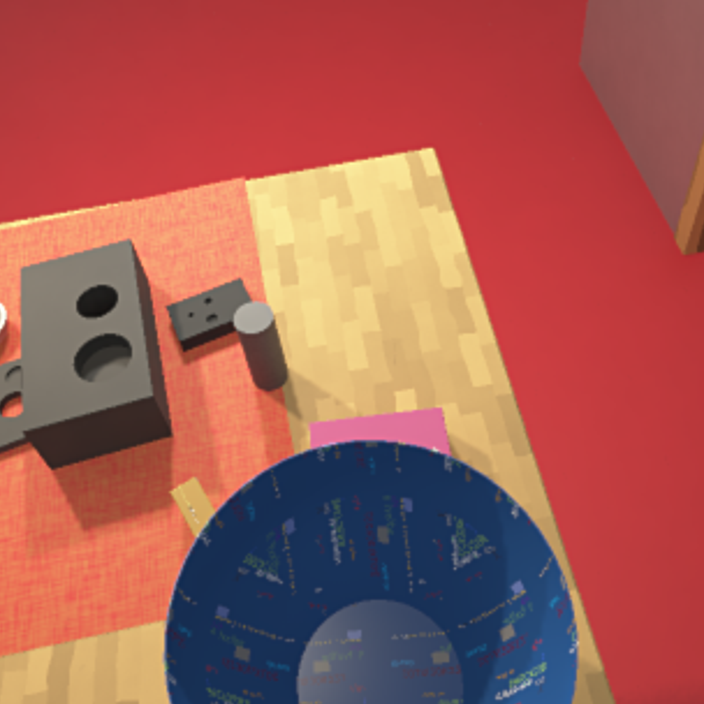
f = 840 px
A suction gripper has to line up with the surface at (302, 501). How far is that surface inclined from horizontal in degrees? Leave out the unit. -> 70
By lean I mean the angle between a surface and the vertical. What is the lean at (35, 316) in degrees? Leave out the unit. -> 90
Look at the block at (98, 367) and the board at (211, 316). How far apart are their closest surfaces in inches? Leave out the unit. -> 0.6
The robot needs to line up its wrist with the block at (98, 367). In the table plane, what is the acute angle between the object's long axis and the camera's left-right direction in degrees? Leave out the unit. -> 75
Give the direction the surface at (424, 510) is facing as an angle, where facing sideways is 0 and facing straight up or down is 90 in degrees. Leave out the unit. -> 25
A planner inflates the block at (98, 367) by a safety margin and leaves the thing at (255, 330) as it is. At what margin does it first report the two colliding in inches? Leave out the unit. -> 3.1
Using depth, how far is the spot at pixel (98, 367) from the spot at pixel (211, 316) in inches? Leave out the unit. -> 4.8
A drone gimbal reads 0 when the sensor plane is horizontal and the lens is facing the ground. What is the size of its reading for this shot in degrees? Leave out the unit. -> 36
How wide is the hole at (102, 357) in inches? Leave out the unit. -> 2.1
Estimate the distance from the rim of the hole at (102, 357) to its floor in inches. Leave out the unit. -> 0.7
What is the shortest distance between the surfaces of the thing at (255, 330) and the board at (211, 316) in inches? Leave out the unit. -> 1.8
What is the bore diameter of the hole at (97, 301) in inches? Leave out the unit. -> 1.6
